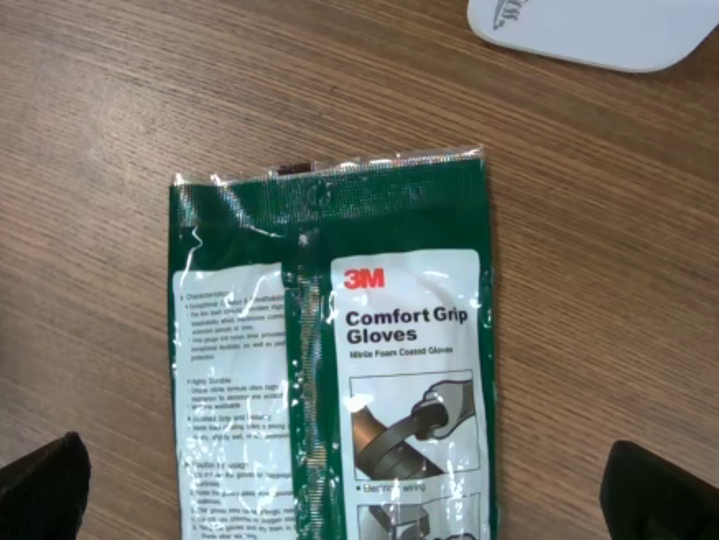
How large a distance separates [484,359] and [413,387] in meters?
0.033

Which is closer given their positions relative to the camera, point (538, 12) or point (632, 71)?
point (538, 12)

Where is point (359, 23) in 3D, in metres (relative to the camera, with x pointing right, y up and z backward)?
(0.000, 0.111, -0.240)

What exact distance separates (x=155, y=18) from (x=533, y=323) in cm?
22.0

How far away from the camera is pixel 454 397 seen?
207 mm

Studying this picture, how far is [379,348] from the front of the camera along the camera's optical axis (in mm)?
207

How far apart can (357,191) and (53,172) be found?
0.143 metres

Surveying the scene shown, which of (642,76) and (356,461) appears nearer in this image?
(356,461)

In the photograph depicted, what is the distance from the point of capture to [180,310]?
0.226 meters

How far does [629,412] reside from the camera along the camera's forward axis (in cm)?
22.1

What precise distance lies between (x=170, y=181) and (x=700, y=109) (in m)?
0.233

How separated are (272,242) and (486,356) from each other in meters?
0.099

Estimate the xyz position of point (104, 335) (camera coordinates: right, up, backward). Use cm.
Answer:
(-11.4, -2.9, -23.5)

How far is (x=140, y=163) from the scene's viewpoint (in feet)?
0.790

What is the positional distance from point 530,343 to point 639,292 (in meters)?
0.050

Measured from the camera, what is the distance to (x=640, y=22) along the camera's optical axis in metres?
0.197

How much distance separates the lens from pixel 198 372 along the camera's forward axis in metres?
0.222

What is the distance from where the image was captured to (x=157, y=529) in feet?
0.748

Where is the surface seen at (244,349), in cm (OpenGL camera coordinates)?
(-4.7, -3.3, -21.6)

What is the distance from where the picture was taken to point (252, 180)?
233 millimetres

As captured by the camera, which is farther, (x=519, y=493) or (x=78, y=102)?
(x=78, y=102)
